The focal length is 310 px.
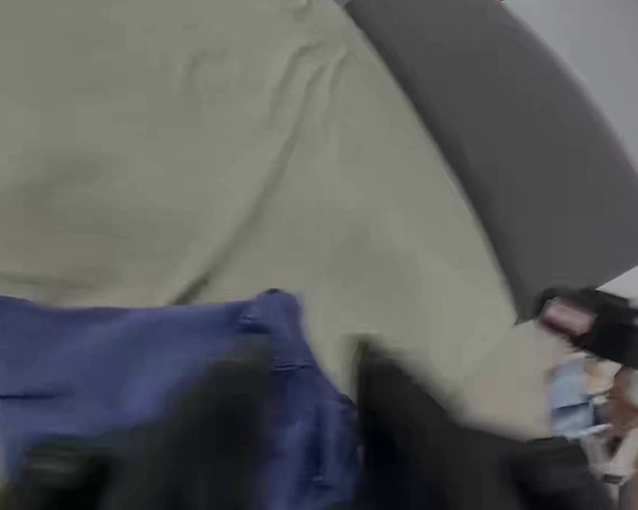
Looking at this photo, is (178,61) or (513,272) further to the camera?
(513,272)

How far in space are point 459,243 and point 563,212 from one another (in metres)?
0.338

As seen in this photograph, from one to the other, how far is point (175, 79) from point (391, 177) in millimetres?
413

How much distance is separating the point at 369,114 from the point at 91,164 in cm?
58.7

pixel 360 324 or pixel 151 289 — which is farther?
pixel 360 324

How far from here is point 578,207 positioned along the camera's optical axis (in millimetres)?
633

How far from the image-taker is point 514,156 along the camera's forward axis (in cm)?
74.1

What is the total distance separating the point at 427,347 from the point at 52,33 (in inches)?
24.62

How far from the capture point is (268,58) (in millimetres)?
473

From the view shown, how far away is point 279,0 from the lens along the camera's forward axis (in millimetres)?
658

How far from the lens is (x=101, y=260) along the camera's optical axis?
0.643 feet

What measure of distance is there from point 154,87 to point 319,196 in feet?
0.805

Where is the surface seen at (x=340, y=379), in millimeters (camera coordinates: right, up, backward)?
(22, -126, -302)

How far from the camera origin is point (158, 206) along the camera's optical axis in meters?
0.245

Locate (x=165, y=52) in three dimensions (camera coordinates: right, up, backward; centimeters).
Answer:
(-20.1, 25.6, -31.4)

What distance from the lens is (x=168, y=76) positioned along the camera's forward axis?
303mm

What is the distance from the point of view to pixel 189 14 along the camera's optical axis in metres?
0.377

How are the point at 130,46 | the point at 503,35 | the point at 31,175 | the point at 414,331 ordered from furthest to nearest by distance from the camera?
1. the point at 503,35
2. the point at 414,331
3. the point at 130,46
4. the point at 31,175

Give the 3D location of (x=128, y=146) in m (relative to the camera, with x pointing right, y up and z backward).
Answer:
(-0.176, 0.094, -0.241)

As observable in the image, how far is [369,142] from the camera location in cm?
58.0

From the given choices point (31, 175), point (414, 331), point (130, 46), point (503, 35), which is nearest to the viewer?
point (31, 175)

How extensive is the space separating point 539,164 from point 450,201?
0.288 metres

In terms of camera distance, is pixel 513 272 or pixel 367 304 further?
pixel 513 272
